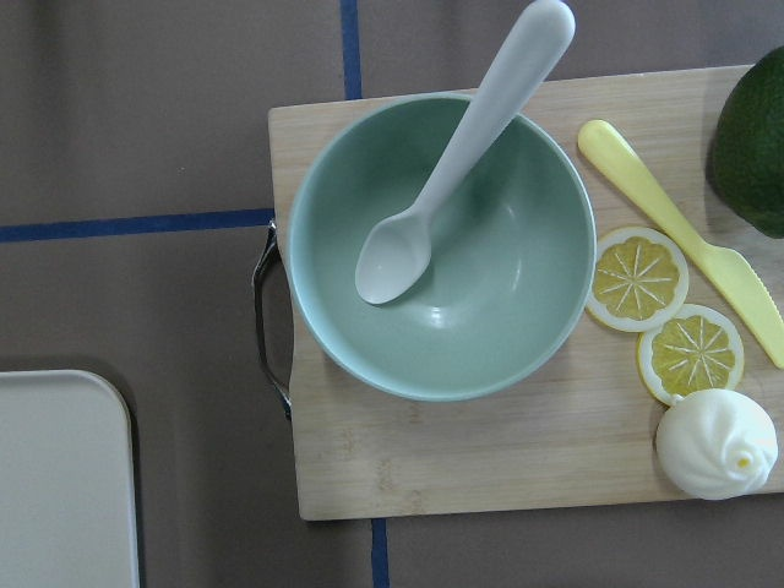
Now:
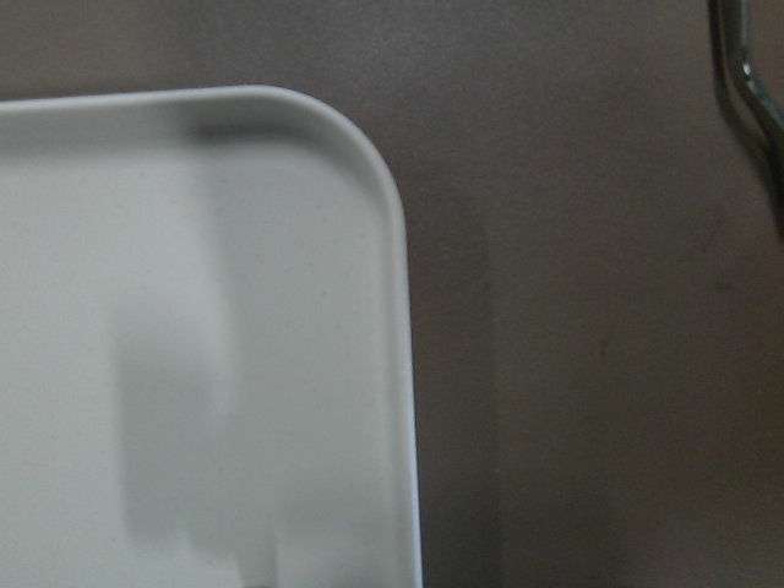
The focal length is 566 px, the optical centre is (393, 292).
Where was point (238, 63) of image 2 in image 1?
[70, 351]
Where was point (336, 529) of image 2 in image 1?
[106, 546]
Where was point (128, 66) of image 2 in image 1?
[26, 351]
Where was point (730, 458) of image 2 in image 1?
[272, 518]
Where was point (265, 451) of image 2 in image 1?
[78, 511]
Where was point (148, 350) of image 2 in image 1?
[31, 467]
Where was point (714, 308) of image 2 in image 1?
[262, 454]
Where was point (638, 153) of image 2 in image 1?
[229, 390]
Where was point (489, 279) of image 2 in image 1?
[170, 440]
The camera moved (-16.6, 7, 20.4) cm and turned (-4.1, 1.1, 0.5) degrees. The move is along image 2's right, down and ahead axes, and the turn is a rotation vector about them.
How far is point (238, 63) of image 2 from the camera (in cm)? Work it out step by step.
In image 1: (70, 351)
Lens distortion: small
Without the rotation = (70, 351) rotated by (4.1, -1.1, -0.5) degrees = (57, 314)
Shift in y = 314 - 63 = 251 px
Pixels from centre = 314 - 292 = 22 px
Depth = (focal length * move down - pixels from centre * move ahead) / shift = (566 * 7 - 22 * 20.4) / 251 = (3962 - 448.8) / 251 = 3513.2 / 251 = 14.0 cm
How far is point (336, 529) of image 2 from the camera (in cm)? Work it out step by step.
In image 1: (106, 546)
Lens distortion: small
Without the rotation = (106, 546) rotated by (4.1, -1.1, -0.5) degrees = (103, 503)
Shift in x = 103 - 336 = -233 px
Pixels from centre = 103 - 393 = -290 px
Depth = (focal length * move right - pixels from centre * move ahead) / shift = (566 * (-16.6) - (-290) * 20.4) / (-233) = (-9395.6 - (-5916)) / (-233) = -3479.6 / (-233) = 14.9 cm
